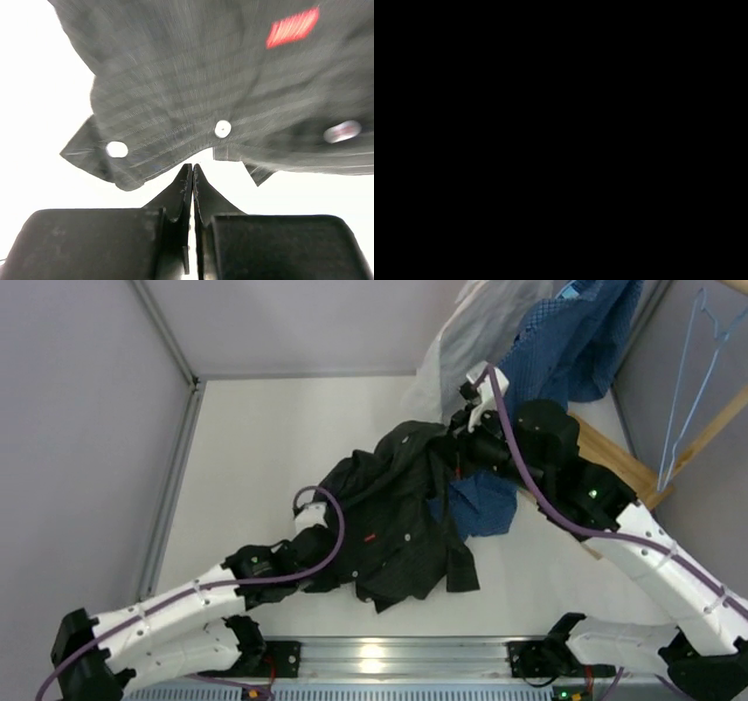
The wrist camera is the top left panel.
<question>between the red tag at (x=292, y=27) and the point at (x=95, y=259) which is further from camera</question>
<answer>Farther: the red tag at (x=292, y=27)</answer>
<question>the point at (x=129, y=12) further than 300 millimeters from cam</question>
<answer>no</answer>
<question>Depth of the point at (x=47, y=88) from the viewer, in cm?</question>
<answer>The camera is 18 centimeters from the point at (x=47, y=88).</answer>
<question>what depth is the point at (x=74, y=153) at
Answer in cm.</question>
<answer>It's 18 centimeters away.</answer>
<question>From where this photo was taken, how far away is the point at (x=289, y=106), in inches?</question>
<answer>The depth is 7 inches.</answer>
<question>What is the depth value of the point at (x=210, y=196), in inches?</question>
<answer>I'd estimate 4 inches.</answer>
